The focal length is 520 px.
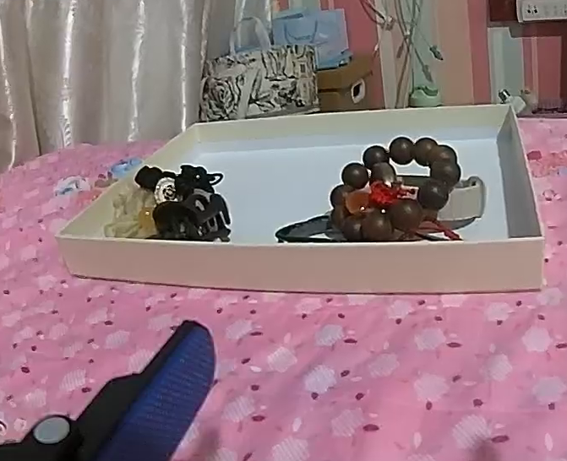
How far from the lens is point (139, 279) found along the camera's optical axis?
0.350 meters

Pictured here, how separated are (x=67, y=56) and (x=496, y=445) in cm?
78.9

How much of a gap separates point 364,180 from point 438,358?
157 mm

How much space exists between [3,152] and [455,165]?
25.53 inches

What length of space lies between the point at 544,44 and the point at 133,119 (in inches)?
39.48

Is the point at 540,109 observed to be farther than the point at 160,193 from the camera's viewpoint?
Yes

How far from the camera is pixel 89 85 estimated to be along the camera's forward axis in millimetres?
796

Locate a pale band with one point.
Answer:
[466,199]

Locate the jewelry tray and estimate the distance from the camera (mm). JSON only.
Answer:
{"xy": [306, 269], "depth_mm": 297}

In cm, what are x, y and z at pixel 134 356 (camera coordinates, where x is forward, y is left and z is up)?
(28.1, 8.6, -7.1)

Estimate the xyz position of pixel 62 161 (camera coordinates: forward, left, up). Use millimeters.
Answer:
(644, 299, 80)

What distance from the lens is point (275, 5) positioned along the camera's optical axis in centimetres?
136.7

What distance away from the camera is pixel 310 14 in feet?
4.204

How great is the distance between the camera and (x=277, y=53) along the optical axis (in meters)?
1.004

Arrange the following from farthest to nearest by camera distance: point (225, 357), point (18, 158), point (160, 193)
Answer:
point (18, 158) > point (160, 193) > point (225, 357)

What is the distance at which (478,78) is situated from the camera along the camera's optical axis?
1.248 meters

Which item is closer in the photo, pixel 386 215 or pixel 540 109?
pixel 386 215

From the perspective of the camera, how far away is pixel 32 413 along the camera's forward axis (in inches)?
9.81

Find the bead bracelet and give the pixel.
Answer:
[395, 189]

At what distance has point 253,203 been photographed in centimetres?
42.9
